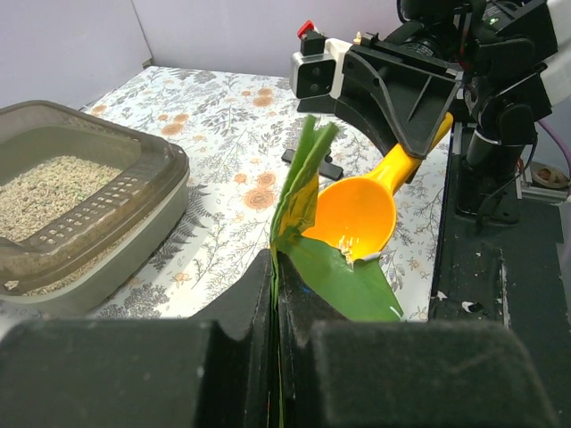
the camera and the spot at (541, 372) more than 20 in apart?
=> no
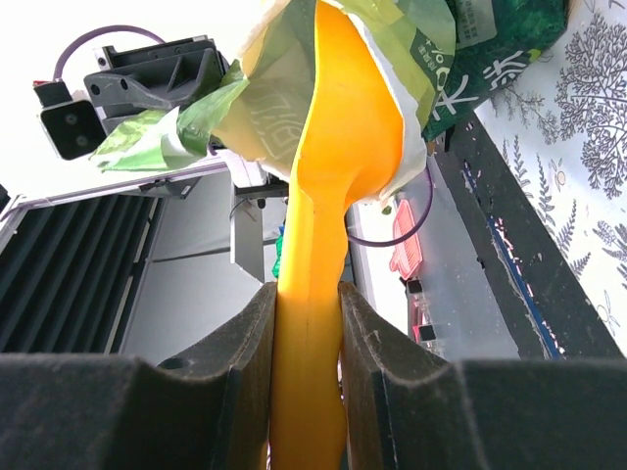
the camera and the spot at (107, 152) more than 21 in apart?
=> no
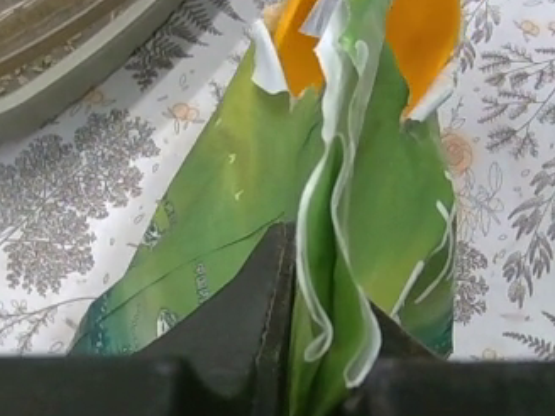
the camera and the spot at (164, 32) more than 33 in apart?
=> no
